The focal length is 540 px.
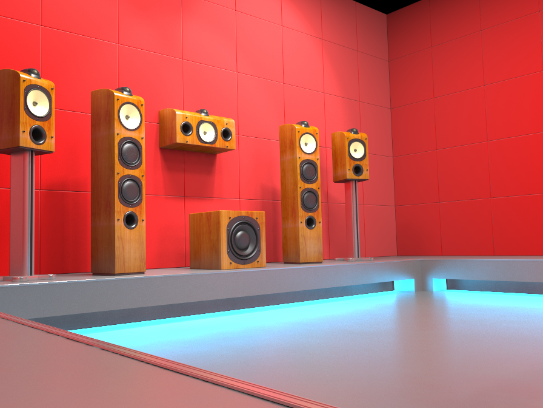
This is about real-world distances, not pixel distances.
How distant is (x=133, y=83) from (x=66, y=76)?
0.45 metres

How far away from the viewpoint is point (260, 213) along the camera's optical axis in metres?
3.47

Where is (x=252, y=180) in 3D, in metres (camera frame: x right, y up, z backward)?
(-0.15, 0.19, -4.25)

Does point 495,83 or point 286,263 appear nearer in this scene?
point 286,263

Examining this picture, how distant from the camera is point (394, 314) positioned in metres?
2.95

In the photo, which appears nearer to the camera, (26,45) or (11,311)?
(11,311)

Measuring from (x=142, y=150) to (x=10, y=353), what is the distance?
2350 millimetres

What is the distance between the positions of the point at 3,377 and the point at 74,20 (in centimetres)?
322

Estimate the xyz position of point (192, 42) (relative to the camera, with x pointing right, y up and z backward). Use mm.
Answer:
(-585, 1195, -3963)

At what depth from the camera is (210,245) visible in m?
3.32

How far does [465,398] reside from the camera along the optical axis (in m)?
1.35

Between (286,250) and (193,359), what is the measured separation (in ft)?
6.99

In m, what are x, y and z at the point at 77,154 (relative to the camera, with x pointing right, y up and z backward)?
(-1.21, 0.31, -3.32)

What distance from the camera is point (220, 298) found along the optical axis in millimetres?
2996

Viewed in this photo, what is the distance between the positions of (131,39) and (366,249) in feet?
9.33

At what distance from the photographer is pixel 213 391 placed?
1.76 feet

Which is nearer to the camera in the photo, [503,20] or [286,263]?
[286,263]

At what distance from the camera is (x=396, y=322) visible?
8.73 feet

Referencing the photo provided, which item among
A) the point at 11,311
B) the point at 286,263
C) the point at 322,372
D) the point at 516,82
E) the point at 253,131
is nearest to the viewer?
the point at 322,372

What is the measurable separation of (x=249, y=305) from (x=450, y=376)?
6.34ft

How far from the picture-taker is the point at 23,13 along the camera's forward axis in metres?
3.16

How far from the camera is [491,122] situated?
15.5 feet

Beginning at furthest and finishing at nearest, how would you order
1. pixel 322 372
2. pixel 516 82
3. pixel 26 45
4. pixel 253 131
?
pixel 516 82
pixel 253 131
pixel 26 45
pixel 322 372
